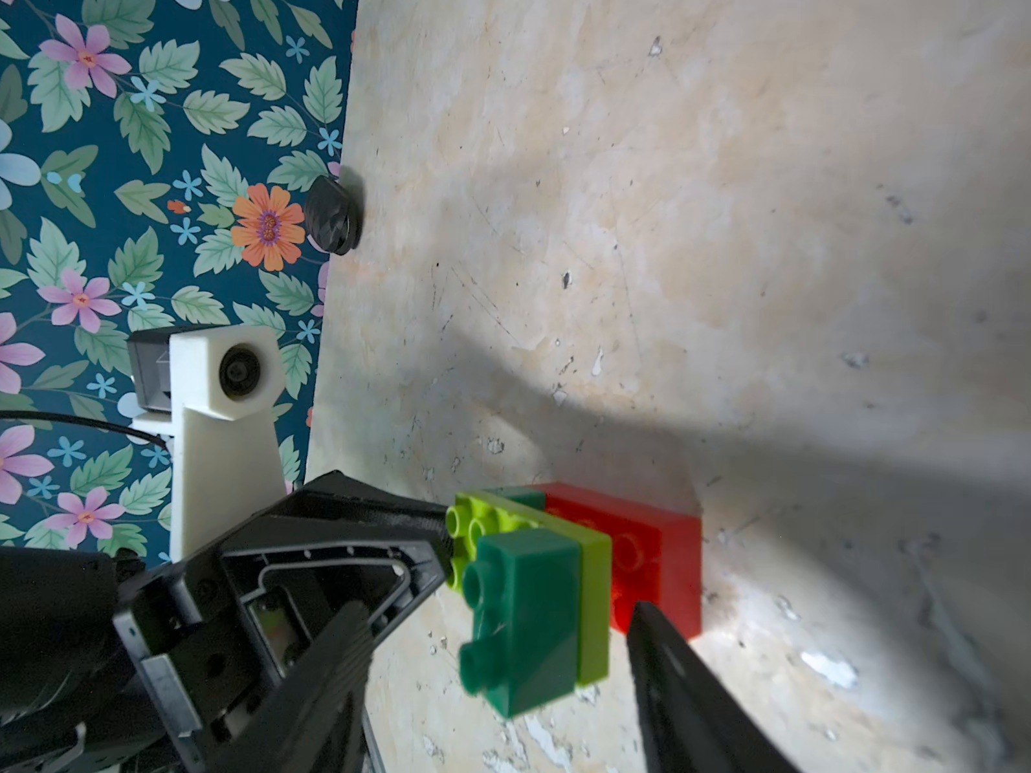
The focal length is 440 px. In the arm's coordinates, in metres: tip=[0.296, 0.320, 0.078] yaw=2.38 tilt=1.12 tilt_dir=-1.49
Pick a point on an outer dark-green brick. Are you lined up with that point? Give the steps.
Outer dark-green brick: at (524, 620)
Spot straight below the gripper: (614, 598)
Offset right in the image ≈ 0.009 m (as if seen from straight overhead; perspective puts the point's pixel left of the landing spot)
Offset up in the image ≈ 0.003 m
Image right, in the arm's axes = (cos(yaw), sin(yaw)) = (cos(2.38), sin(2.38)) = (-0.724, 0.690)
Image up, in the arm's axes = (-sin(yaw), cos(yaw)) = (-0.690, -0.724)
Move = offset right * image right + offset up * image up = 0.009 * (-0.724, 0.690) + 0.003 * (-0.690, -0.724) = (-0.009, 0.004) m
Goal = tip + move = (0.296, 0.320) + (-0.009, 0.004) = (0.287, 0.324) m
Distance to move = sqrt((-0.009)^2 + 0.004^2) = 0.010 m
Lined up (within 0.02 m)? 0.010 < 0.02, so yes
